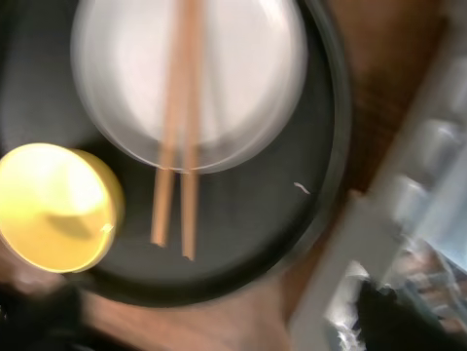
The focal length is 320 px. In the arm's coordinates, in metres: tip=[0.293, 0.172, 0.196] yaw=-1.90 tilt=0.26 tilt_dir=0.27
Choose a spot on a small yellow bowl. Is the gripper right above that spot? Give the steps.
Small yellow bowl: pixel (56, 203)
Going straight down, the gripper lands at: (252, 167)
Gap right in the picture ≈ -0.203 m
Gap up in the picture ≈ -0.045 m
Picture right, in the arm's axes = (cos(yaw), sin(yaw)) = (cos(-1.90), sin(-1.90)) = (-0.323, -0.946)
Picture up, in the arm's axes = (-sin(yaw), cos(yaw)) = (0.946, -0.323)
Move = gap right × picture right + gap up × picture up = -0.203 × (-0.323, -0.946) + (-0.045) × (0.946, -0.323) = (0.023, 0.207) m
New position = tip + move = (0.293, 0.172) + (0.023, 0.207) = (0.316, 0.379) m
Length of the move = √(0.023² + 0.207²) = 0.208 m
Lined up (within 0.02 m)? 0.208 ≥ 0.02, so no
